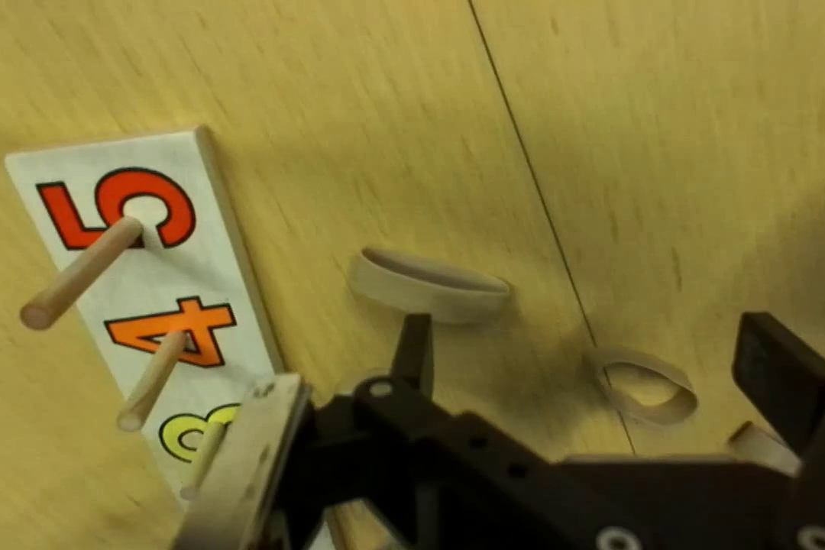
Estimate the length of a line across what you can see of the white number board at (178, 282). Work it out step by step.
True size ≈ 5.9 cm
Edge pixels: (88, 327), (245, 250)
Size in the image = √((245 - 88)² + (327 - 250)²) = 175 px
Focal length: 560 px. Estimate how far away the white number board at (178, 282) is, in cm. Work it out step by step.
Depth = focal length × true size / size in the image = 560 × 5.9 / 175 = 18.9 cm
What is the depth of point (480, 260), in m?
0.203
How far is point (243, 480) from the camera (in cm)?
8.9
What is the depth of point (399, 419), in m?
0.105
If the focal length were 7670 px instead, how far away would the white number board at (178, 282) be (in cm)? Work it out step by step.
Depth = focal length × true size / size in the image = 7670 × 5.9 / 175 = 258.6 cm
